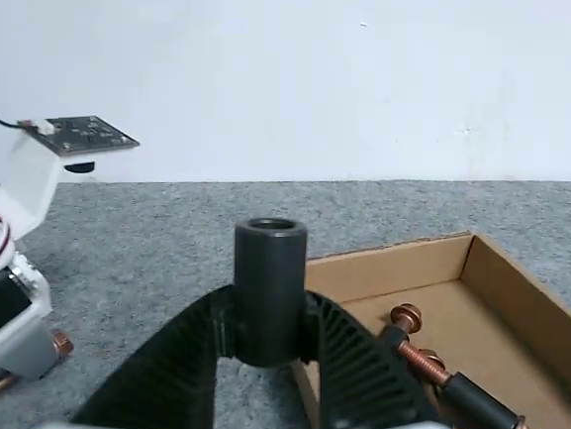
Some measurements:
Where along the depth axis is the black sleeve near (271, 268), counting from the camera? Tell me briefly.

About 111 millimetres from the camera.

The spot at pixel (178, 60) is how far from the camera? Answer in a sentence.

It's about 411 millimetres away.

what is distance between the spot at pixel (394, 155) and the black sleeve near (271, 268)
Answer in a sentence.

I get 378 millimetres.

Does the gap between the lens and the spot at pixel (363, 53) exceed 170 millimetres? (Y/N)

Y

